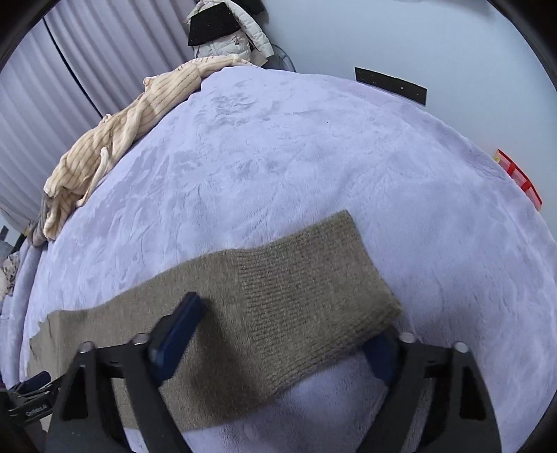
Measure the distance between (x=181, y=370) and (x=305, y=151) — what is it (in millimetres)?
177

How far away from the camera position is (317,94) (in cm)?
19.6

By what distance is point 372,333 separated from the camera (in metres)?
0.080

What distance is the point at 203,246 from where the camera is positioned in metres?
0.149

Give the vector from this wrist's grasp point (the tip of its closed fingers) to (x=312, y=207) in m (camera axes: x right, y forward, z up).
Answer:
(0.023, 0.001, 0.056)

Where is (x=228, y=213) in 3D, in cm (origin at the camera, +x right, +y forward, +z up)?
(-3.2, 15.4, 1.8)

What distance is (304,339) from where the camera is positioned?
0.094m

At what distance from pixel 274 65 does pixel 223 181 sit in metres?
1.600

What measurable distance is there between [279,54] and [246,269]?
5.460 feet

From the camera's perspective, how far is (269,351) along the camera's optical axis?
9.8cm

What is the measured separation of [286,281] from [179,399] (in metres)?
0.102

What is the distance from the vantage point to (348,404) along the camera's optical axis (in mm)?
75

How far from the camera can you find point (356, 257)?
0.342ft

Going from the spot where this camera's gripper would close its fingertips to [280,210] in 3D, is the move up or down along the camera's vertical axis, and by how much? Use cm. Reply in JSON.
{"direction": "up", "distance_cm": 5.5}

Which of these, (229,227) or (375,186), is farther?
(229,227)

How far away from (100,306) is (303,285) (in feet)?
0.713

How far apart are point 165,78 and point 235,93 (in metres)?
0.297

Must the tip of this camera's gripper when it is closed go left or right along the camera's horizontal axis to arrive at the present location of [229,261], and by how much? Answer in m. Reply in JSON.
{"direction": "left", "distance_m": 0.028}

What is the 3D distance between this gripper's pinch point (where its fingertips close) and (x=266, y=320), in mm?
24

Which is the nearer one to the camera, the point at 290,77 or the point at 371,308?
the point at 371,308

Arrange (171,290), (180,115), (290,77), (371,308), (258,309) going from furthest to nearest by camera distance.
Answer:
(180,115), (290,77), (171,290), (258,309), (371,308)

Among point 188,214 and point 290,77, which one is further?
point 290,77

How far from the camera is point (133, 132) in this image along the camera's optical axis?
36.7 centimetres

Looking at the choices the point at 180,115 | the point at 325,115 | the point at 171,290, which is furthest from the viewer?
the point at 180,115

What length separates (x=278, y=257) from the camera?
121 millimetres

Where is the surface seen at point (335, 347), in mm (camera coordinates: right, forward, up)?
(29, 87, -50)

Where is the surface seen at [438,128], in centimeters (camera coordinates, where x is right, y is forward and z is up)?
(16.0, 14.1, 10.7)
